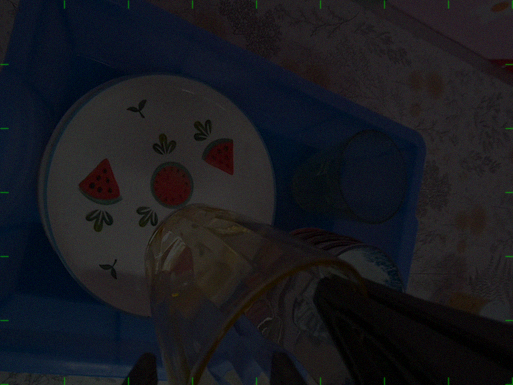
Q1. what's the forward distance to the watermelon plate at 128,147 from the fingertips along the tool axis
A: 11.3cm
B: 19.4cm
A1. B

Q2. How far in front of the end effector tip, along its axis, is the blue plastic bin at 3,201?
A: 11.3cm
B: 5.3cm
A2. A

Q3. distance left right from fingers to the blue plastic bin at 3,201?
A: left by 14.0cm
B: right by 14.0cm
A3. A

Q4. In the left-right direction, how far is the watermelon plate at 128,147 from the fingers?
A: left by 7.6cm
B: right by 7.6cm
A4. A

